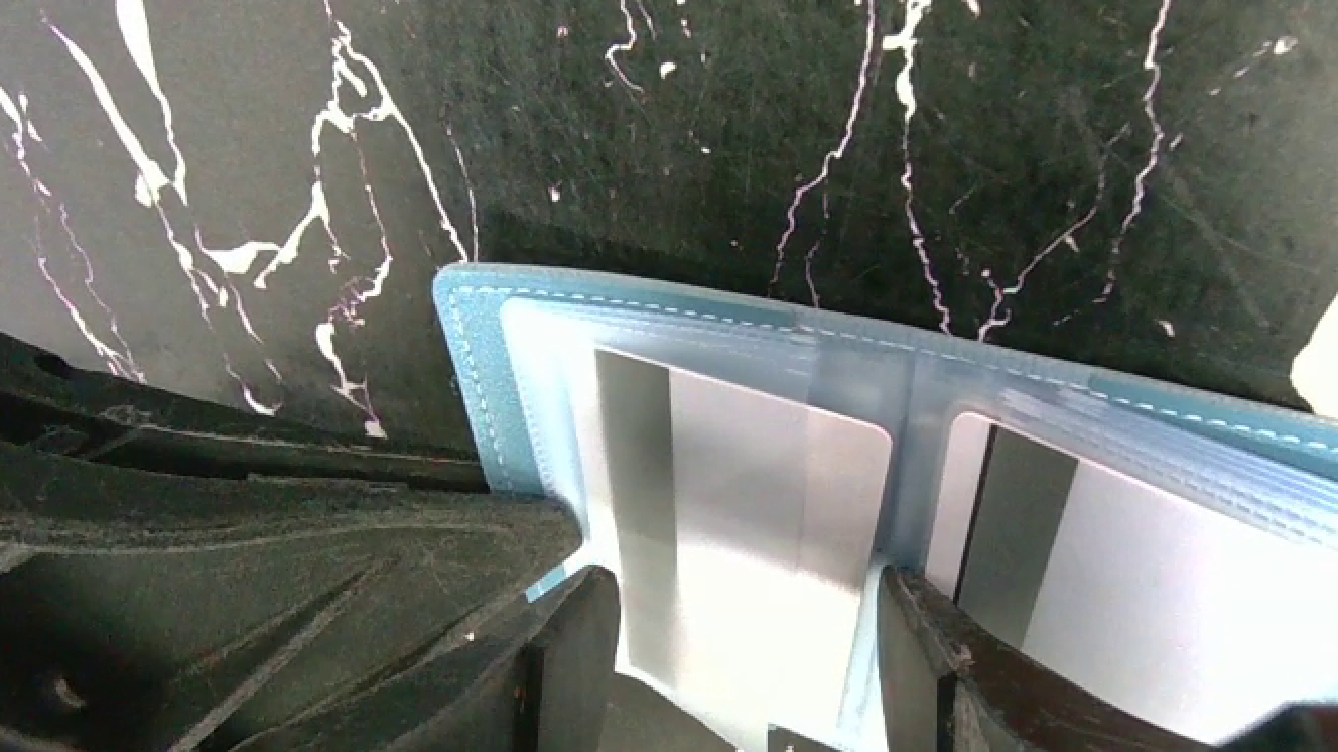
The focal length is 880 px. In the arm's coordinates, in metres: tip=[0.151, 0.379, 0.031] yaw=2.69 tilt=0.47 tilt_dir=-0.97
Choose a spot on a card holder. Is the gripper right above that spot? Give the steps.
Card holder: at (1234, 555)
Where the gripper would land: (764, 551)
Error right in the picture: about 0.071 m
Error up in the picture: about 0.026 m
Picture right, in the arm's axes = (cos(yaw), sin(yaw)) = (cos(2.69), sin(2.69)) = (-0.900, 0.436)
Picture up, in the arm's axes = (-sin(yaw), cos(yaw)) = (-0.436, -0.900)
Move = error right * picture right + error up * picture up = 0.071 * (-0.900, 0.436) + 0.026 * (-0.436, -0.900) = (-0.075, 0.008) m
Goal = tip + move = (0.151, 0.379) + (-0.075, 0.008) = (0.076, 0.387) m
Length of the move = sqrt((-0.075)^2 + 0.008^2) = 0.075 m
Lined up (within 0.02 m)? 0.075 >= 0.02, so no
